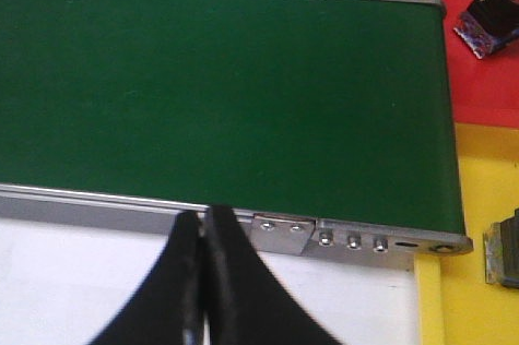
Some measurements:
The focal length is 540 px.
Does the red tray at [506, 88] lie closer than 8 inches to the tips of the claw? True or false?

False.

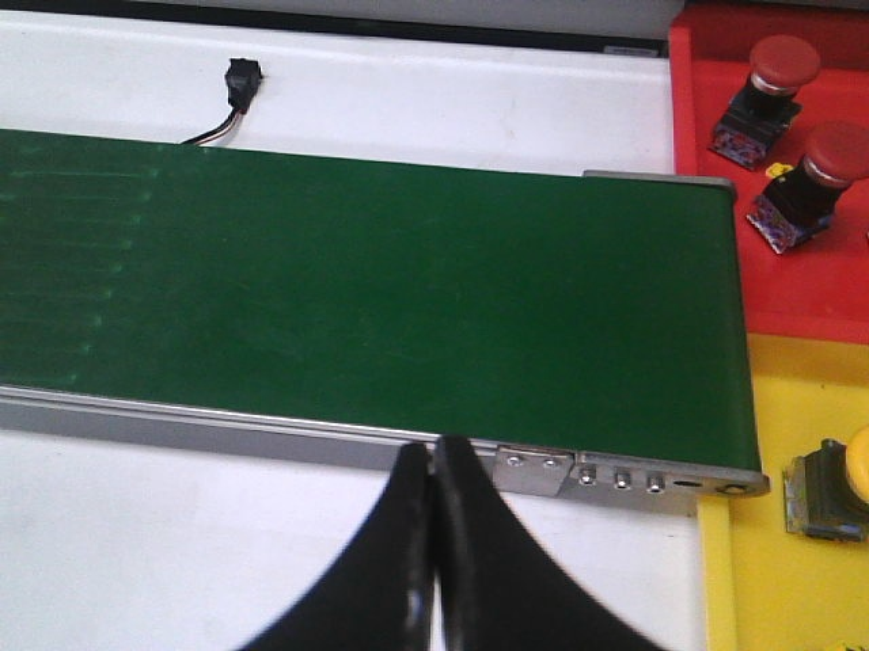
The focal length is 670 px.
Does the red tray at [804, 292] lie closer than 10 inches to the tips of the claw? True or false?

False.

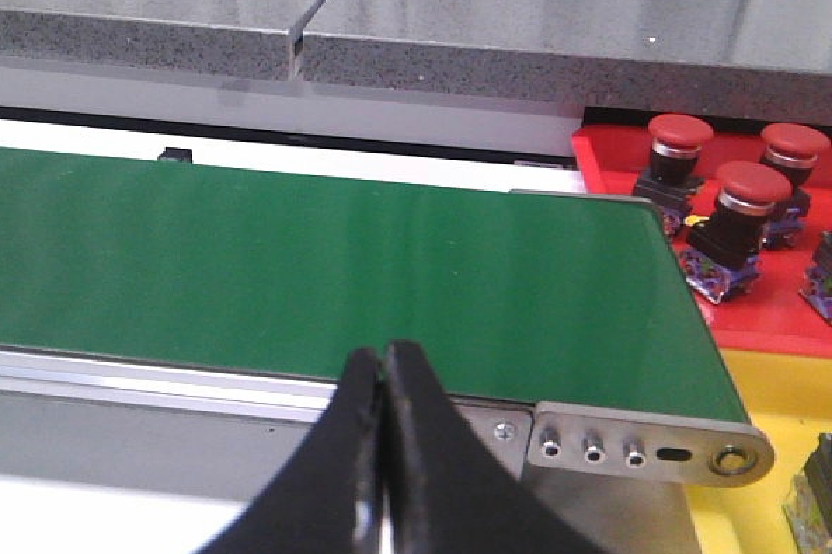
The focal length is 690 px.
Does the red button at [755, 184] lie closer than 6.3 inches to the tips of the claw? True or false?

False.

